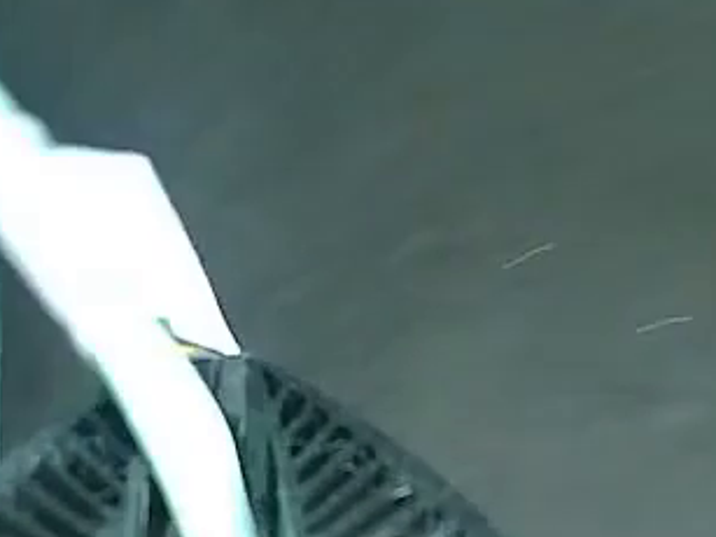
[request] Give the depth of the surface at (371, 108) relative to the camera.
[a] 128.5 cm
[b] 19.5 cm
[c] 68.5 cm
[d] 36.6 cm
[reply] [b] 19.5 cm
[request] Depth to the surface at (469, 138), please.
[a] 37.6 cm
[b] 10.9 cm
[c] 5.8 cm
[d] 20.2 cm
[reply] [d] 20.2 cm
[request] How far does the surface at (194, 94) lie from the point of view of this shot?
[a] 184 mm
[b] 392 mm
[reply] [a] 184 mm
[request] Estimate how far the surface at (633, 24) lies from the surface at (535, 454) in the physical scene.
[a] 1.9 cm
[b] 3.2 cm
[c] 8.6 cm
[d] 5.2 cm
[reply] [c] 8.6 cm
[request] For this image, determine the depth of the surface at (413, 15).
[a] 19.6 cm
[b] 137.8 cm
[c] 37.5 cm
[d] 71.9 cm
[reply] [a] 19.6 cm
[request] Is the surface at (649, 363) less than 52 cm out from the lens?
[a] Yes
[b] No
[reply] [a] Yes
